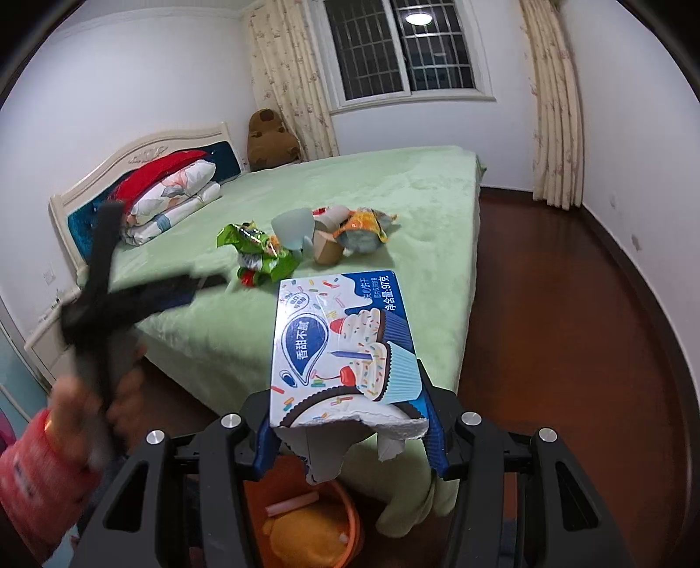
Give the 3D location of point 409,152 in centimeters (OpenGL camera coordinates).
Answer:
(31.0, 83.3, -128.3)

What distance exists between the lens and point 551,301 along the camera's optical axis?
90.1cm

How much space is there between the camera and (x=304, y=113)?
2067mm

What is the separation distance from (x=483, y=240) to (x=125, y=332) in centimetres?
158.1

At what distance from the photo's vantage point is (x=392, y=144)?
210.6 centimetres

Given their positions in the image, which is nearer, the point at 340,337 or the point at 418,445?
the point at 340,337

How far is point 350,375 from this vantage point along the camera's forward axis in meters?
0.094

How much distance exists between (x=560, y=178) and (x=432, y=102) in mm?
1231

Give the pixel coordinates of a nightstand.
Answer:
(40, 337)

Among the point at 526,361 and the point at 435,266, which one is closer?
the point at 435,266

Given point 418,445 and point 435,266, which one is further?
point 435,266

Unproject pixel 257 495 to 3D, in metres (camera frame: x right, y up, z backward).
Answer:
(-0.183, -0.367, -0.396)

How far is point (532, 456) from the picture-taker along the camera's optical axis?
0.059 m

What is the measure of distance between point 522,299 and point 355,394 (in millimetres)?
1108

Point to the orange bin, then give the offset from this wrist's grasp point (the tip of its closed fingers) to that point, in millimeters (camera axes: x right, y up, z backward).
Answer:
[354,520], offset (0, -264, -156)

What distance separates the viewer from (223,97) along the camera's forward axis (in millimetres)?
1762

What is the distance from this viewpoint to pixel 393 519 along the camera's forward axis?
0.873 ft

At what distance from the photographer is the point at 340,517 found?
402mm

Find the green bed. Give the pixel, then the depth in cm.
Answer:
(394, 184), 70.1 cm

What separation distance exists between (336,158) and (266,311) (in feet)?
5.430

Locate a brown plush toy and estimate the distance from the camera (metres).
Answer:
(269, 140), 2.135 metres
